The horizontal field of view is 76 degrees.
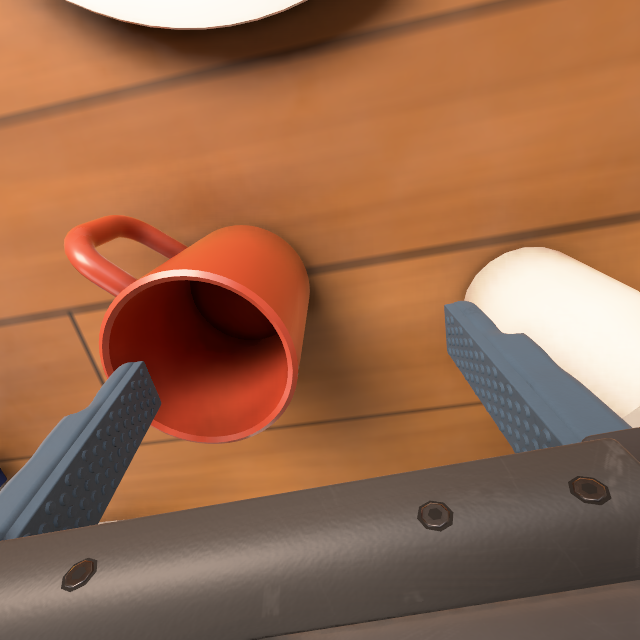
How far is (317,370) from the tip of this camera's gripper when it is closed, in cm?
12.2

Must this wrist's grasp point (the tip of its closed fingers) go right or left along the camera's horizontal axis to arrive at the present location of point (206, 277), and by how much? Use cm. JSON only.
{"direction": "left", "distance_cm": 3.2}

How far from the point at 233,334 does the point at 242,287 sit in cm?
11.4

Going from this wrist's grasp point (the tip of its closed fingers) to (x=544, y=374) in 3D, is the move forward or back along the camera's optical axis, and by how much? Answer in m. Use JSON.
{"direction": "back", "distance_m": 0.054}

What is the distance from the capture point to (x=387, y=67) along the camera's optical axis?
0.652 ft

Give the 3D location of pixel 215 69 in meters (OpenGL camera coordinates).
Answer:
(-0.052, 0.125, -0.203)

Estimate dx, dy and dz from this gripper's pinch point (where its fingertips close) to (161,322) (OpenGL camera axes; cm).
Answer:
(-7.3, 1.2, -5.6)

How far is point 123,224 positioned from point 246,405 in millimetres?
106

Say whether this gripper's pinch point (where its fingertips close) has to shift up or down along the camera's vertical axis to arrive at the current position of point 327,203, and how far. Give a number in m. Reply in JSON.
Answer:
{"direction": "up", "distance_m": 0.078}

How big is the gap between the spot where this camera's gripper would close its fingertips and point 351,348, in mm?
115

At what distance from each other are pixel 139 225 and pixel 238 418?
0.109 metres

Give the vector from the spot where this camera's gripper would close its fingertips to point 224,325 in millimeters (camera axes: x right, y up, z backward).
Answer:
(-51, 10, -103)

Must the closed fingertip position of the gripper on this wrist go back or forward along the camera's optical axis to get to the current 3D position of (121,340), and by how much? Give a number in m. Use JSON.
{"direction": "forward", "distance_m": 0.019}

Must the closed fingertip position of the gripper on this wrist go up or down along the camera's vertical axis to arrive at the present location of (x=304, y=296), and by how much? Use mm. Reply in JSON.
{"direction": "up", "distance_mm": 25}

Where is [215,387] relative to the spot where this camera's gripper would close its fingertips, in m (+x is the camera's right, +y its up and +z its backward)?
(-0.045, -0.022, -0.058)

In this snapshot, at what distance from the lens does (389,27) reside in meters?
0.192

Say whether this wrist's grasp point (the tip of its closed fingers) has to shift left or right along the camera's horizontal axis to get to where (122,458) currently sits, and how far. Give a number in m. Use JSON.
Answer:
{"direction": "left", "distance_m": 0.052}

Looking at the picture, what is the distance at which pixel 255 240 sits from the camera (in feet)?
0.666

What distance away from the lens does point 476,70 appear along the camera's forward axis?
0.197 m

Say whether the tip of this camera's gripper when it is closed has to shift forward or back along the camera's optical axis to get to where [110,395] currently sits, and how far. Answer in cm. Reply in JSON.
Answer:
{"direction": "back", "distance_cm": 2.2}
